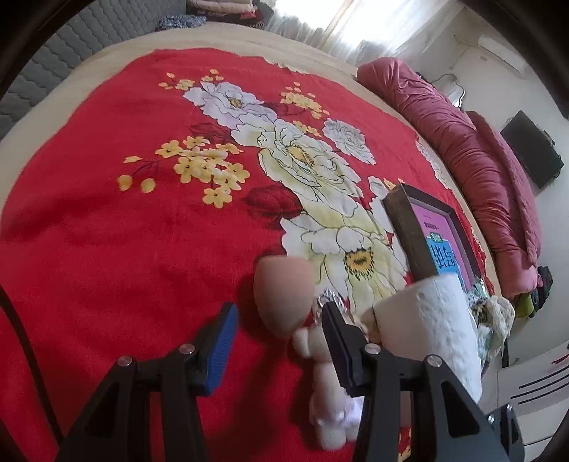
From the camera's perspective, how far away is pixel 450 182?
59.0 cm

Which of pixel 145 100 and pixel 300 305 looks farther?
pixel 145 100

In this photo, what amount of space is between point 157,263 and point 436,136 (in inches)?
42.72

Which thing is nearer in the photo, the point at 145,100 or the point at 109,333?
the point at 109,333

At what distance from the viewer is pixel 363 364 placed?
0.236 ft

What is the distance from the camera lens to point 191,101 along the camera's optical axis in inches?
9.19

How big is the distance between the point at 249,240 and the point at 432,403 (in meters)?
0.154

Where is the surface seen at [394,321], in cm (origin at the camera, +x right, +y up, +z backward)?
(9.4, -6.0, -15.7)

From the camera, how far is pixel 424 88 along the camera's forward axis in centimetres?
67.4

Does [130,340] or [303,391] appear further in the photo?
[303,391]

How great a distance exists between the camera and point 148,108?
0.636 feet

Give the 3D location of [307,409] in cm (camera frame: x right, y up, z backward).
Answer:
(1.9, -11.5, -12.4)

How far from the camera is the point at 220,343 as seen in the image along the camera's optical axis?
0.084 meters

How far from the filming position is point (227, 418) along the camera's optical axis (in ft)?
0.342

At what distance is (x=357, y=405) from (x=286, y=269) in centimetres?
10.8

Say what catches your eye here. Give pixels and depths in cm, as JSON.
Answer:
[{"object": "sponge", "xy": [283, 295], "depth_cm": 12.5}]

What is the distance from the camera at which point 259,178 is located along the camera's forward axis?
20.1 centimetres

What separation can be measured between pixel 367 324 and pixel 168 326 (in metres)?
0.161
